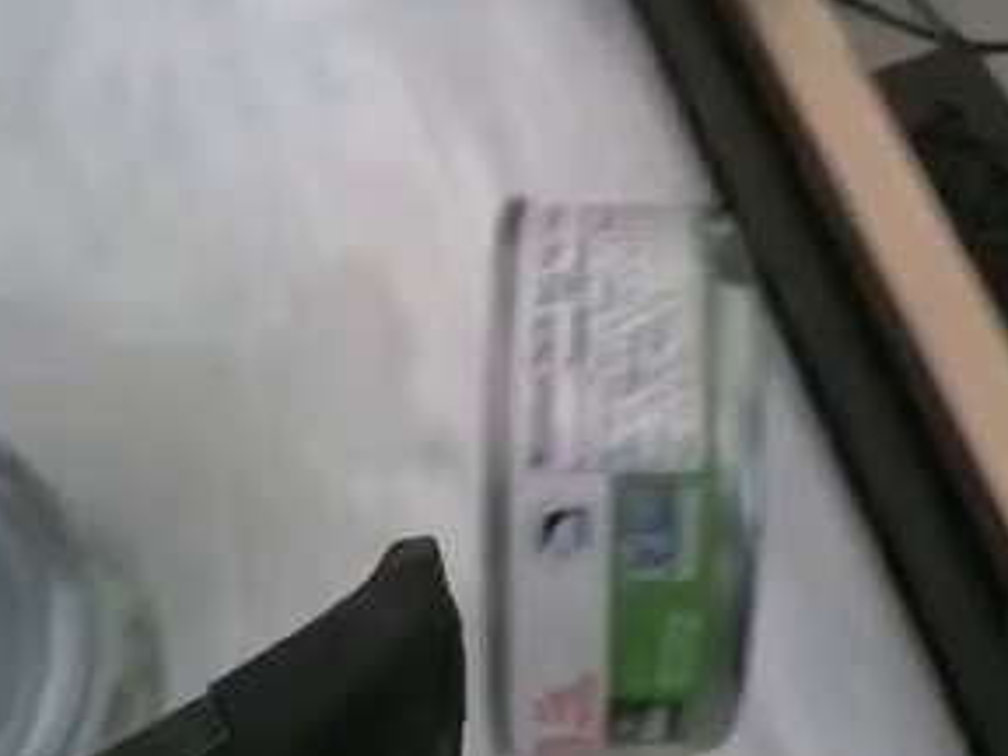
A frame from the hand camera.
Before I pick it up, is the green-banded tin at pixel (631, 351) wider than 20 millimetres?

Yes.

What would a ruler say the green-banded tin at pixel (631, 351) is, lengthwise?

65 millimetres end to end.

What's the camera depth reading for the green-banded tin at pixel (631, 351)?

Around 127 millimetres.

